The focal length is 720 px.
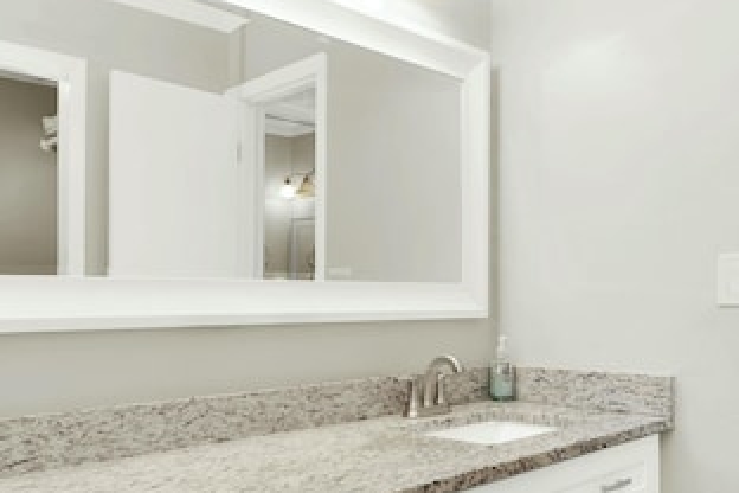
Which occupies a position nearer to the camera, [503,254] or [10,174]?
[10,174]

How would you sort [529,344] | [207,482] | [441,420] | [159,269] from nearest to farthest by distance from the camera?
[207,482], [159,269], [441,420], [529,344]

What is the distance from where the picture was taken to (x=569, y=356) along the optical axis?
2.06 meters

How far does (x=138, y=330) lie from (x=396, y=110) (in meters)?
0.96

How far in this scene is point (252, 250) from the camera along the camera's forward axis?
1.67m

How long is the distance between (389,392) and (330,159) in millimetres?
624

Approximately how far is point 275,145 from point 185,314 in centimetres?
46

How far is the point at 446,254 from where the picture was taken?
211 cm

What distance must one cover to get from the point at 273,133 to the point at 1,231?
648 millimetres

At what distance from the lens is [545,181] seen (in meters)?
2.15

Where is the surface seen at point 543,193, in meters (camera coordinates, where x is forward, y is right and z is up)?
(2.15, 0.52, 0.15)

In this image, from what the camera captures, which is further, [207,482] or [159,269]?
[159,269]

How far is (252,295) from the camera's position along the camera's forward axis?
1645 mm

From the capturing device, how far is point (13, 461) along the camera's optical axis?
1242mm

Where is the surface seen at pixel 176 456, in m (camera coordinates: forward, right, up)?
(1.40, -0.38, -0.41)

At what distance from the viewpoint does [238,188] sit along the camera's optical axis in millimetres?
1659

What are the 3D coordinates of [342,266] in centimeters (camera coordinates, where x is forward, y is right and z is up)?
(185, -7, -6)

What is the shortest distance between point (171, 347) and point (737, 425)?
4.42 ft

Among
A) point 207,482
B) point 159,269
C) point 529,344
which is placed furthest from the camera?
point 529,344

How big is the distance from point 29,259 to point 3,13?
0.44 m

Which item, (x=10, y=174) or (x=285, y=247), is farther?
(x=285, y=247)

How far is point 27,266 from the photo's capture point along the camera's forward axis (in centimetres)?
133

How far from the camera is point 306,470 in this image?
1290 millimetres
